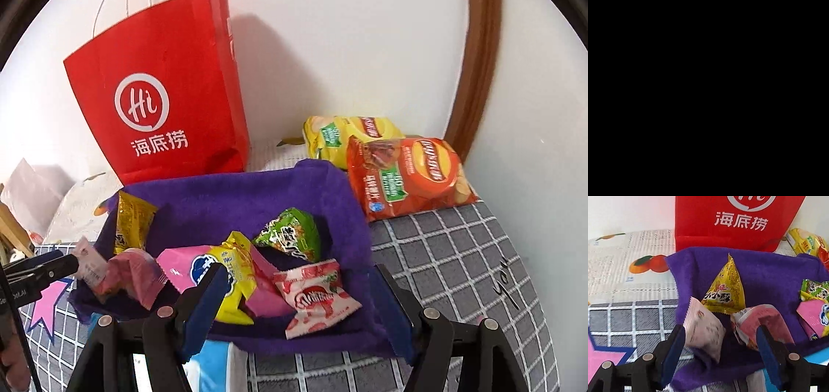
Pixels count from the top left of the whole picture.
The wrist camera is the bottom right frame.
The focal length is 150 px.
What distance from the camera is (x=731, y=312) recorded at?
0.217 meters

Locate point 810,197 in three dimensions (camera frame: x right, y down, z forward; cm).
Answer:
(30.1, -29.2, 29.5)

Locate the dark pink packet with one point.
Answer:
(759, 322)

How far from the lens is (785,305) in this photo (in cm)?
24.9

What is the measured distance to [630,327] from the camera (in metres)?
0.190

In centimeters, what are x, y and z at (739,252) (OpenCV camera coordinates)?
(5.7, -7.6, 26.2)

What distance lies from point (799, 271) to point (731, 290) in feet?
0.676

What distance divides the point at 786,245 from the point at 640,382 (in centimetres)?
45.0

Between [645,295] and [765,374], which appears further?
[645,295]

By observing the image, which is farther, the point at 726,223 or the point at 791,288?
the point at 791,288

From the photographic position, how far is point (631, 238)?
0.983ft

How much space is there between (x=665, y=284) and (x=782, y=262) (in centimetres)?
23.8

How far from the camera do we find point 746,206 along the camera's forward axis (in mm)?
202

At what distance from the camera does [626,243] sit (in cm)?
28.8

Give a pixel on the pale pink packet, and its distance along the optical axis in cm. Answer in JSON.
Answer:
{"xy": [705, 330], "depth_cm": 15.6}

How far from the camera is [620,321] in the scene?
191 millimetres

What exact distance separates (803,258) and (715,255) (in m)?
0.215

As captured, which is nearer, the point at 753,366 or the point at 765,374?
the point at 765,374

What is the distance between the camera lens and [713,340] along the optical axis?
0.160 m
